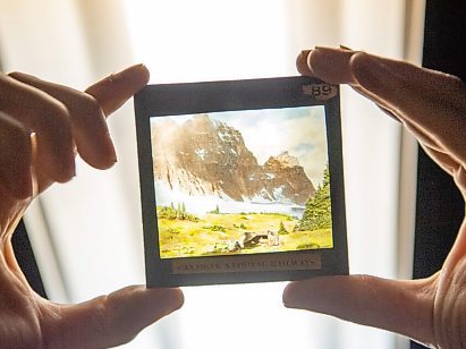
width of the framed photograph? Give it in cm. Roughly is fine. Digits only.
8

Find the distance between the framed photograph and the camera. Give it in cm. Roughly is fine. Digits only.
42

